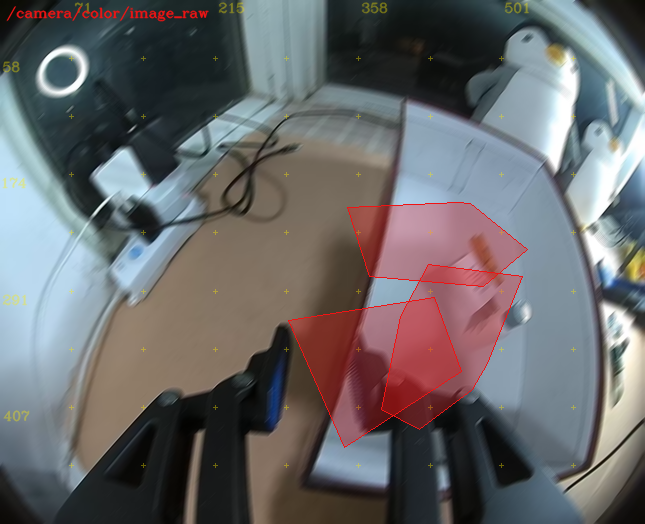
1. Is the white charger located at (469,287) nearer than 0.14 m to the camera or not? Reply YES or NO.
NO.
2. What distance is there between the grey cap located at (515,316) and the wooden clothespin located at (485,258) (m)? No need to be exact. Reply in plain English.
Straight-line distance, the grey cap located at (515,316) to the wooden clothespin located at (485,258): 0.11 m.
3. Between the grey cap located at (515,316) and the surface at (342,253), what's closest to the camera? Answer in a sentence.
Comparing how far the grey cap located at (515,316) and the surface at (342,253) are from the camera, the nearer is the grey cap located at (515,316).
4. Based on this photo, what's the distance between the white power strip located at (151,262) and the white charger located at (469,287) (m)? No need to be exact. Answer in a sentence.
The real-world distance between the white power strip located at (151,262) and the white charger located at (469,287) is approximately 0.29 m.
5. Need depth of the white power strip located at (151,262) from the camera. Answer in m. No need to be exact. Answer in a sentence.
In this image, the depth of the white power strip located at (151,262) is roughly 0.20 m.
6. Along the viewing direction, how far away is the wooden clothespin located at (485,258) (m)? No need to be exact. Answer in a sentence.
From the viewpoint of this photo, the wooden clothespin located at (485,258) is 0.21 m away.
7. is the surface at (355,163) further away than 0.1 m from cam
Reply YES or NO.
YES.
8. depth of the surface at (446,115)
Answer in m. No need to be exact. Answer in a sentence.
The z-distance from the camera to the surface at (446,115) is 0.20 m.
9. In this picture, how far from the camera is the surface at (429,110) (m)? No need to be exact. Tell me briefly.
The camera depth at the surface at (429,110) is 0.20 m.
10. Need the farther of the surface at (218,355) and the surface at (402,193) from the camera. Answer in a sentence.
Measured from the camera, the farther of the surface at (218,355) and the surface at (402,193) is the surface at (402,193).
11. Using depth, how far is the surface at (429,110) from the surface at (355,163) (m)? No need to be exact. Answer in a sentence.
The estimated distance from the surface at (355,163) to the surface at (429,110) is 0.12 m.
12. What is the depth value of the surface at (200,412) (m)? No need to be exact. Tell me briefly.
The surface at (200,412) sits 0.07 m from the camera.
